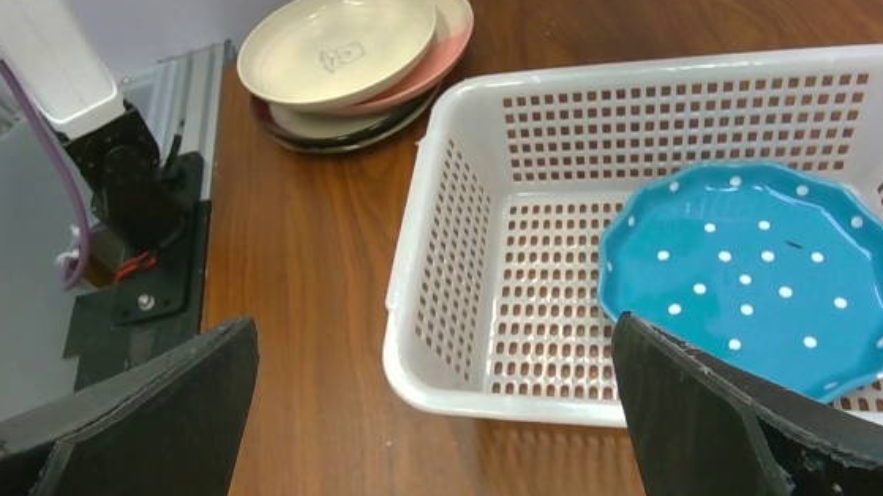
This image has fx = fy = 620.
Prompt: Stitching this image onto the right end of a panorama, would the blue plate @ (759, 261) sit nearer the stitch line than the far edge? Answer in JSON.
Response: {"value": "no"}

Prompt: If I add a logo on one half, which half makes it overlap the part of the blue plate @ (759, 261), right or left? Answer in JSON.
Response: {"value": "right"}

